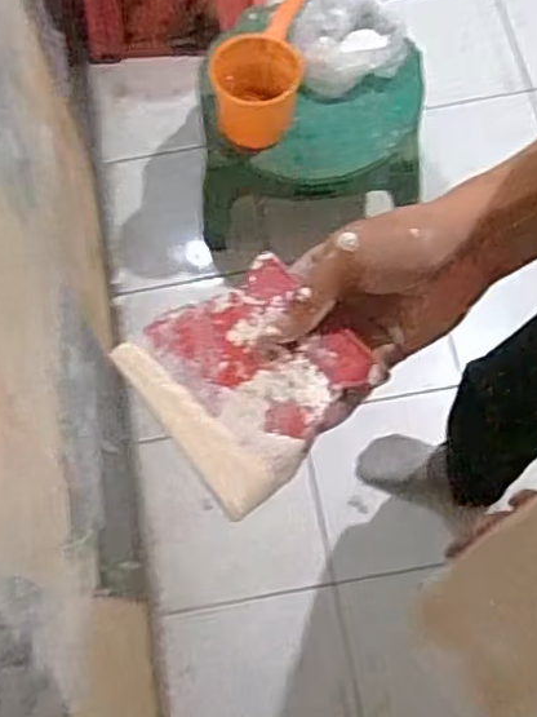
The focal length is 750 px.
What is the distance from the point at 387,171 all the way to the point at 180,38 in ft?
2.011

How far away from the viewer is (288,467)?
0.369 metres

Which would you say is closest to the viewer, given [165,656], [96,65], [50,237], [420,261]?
[420,261]

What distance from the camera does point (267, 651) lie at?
1196 mm

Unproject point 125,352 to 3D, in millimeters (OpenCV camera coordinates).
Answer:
(-80, -3, 417)

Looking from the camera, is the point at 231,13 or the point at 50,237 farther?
the point at 231,13

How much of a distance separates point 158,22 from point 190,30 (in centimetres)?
7.0

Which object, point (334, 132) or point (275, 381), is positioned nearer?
point (275, 381)

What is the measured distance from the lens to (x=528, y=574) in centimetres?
46.9

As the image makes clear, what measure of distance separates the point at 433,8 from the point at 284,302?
142.6cm

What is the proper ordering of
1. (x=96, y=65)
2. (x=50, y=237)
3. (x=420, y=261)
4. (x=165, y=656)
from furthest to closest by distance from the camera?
(x=96, y=65)
(x=165, y=656)
(x=50, y=237)
(x=420, y=261)

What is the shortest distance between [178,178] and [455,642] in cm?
121.5

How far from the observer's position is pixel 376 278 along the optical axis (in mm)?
383

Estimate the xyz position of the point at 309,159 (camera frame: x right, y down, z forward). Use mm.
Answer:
(62, -310, 1183)

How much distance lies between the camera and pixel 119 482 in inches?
47.28

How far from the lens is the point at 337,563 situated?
1.236 metres

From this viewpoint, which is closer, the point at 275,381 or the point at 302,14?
the point at 275,381

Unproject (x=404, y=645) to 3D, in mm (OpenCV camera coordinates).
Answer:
(215, 458, 1196)

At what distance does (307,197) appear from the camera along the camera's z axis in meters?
1.217

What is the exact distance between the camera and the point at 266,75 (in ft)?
3.879

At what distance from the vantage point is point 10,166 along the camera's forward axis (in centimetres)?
83.7

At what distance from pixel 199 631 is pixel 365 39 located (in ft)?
3.244
